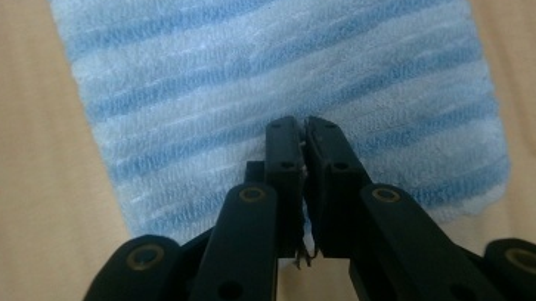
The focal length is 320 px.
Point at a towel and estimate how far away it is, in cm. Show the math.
Pixel: (266, 36)
Opposite edges: (82, 100), (486, 67)
Size in pixels = sqrt((486 - 82)^2 + (100 - 67)^2) = 405 px
Actual size ≈ 15.5 cm
Distance = focal length * actual size / size in pixels = 320 * 15.5 / 405 = 12.2 cm
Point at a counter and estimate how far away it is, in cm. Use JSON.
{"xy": [0, 146], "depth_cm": 11.4}
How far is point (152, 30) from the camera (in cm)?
11.9
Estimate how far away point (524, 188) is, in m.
0.12
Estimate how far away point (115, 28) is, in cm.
11.8
